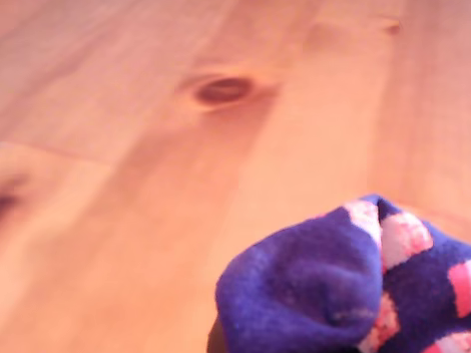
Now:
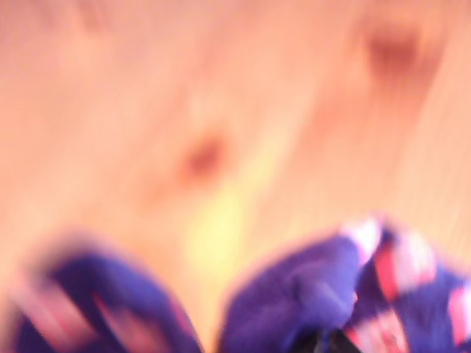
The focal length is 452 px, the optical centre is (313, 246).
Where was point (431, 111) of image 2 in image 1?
[268, 138]
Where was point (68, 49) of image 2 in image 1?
out of view
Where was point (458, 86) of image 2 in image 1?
[296, 114]
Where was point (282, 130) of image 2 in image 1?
[92, 168]
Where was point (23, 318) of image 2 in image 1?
out of view
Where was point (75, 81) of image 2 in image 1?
out of view
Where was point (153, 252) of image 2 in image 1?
out of view
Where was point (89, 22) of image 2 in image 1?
out of view
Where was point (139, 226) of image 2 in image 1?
out of view
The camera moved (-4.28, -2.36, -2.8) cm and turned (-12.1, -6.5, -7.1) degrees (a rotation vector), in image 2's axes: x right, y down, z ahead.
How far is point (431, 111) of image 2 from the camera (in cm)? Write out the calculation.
Match in image 1: (268, 138)
Lens distortion: small
With the camera's turn undone = (268, 138) rotated by (12.1, 6.5, 7.1) degrees = (339, 29)
Parallax in x = 339 − 431 = -92 px
Pixels from centre = 339 − 313 = 26 px
Depth = (focal length × move right − pixels from centre × move ahead) / parallax = (452 × (-4.28) − 26 × (-2.8)) / (-92) = (-1934.56 − (-72.8)) / (-92) = -1861.76 / (-92) = 20.2 cm
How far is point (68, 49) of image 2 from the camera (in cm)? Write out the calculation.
Match in image 1: out of view, so can't triangulate
Estimated depth ≈ 20.1 cm
